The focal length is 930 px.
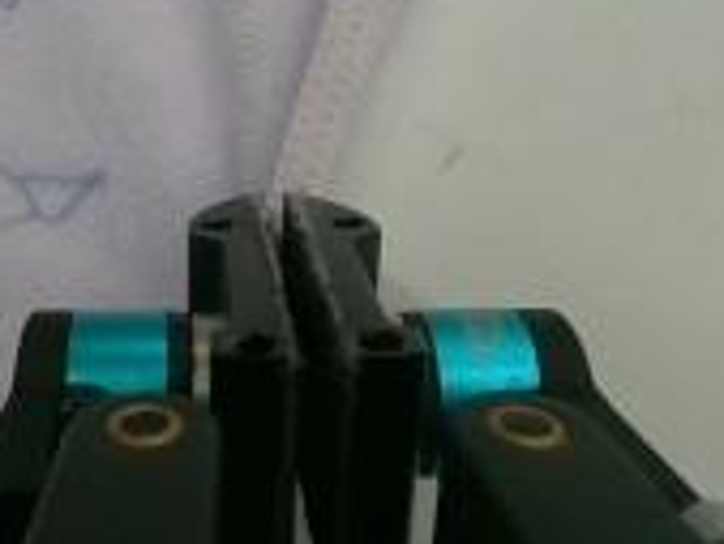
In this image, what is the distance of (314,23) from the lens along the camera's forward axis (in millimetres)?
137

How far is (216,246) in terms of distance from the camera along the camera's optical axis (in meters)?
0.096

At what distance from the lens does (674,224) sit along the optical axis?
4.95 inches

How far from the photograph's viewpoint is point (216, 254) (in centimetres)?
9.6

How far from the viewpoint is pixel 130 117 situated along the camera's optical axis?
0.128 metres

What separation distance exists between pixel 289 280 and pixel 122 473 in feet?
0.128

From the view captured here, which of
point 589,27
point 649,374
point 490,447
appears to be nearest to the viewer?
point 490,447

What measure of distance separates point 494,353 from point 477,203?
42 mm

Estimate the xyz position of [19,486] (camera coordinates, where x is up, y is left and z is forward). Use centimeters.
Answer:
(-1.6, 2.6, 6.7)

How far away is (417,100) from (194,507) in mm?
74

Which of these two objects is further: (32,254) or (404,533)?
(32,254)

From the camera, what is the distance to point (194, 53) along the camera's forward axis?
0.133 meters

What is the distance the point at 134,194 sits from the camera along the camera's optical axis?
123 millimetres

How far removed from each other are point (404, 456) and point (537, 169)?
0.060 meters

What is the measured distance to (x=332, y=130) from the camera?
0.124m

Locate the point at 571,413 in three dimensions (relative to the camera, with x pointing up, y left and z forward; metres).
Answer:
(-0.011, -0.015, 0.075)

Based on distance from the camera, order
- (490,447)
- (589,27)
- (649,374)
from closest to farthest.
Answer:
(490,447)
(649,374)
(589,27)

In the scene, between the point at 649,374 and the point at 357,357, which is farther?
the point at 649,374

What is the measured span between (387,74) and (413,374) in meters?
0.060

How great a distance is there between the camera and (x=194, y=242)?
9.7 centimetres

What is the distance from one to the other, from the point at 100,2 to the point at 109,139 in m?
0.028

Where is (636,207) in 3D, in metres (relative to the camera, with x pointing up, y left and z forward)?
(0.008, -0.034, 0.127)
